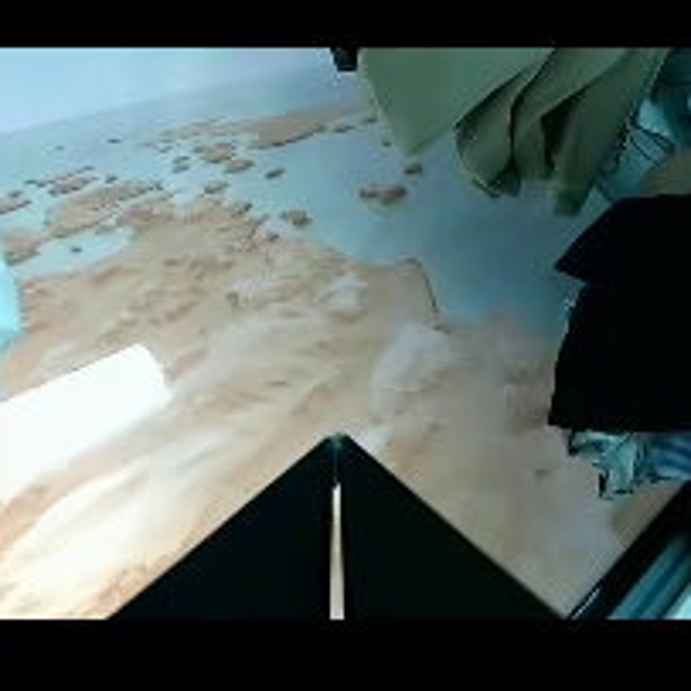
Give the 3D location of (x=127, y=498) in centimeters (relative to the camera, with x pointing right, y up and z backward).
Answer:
(-17.3, -12.2, -64.4)

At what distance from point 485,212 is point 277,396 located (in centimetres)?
45.4

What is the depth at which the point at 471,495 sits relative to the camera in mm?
792

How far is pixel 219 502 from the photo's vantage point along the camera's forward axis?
67.5 centimetres

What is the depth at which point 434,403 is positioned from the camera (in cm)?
84.2

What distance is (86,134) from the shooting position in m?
0.97

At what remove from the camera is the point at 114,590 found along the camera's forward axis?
59.8 cm

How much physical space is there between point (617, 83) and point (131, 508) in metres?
0.72

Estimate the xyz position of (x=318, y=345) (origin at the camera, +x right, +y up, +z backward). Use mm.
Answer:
(-28, 0, -827)

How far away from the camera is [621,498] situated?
885 mm

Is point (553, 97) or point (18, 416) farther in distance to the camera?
point (553, 97)

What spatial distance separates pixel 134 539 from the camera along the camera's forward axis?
62.6 centimetres

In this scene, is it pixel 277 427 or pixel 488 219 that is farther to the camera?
pixel 488 219

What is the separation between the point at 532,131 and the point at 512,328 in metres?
0.26

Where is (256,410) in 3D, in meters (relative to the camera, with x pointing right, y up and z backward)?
(-0.081, -0.059, -0.746)

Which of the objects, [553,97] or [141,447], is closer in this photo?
[141,447]

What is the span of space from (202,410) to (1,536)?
0.20m

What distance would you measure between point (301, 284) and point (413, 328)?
0.13 m

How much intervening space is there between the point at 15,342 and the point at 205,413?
18.8 centimetres

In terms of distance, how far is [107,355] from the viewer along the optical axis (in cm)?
73.4

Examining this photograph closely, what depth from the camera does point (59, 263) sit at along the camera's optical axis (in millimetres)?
793
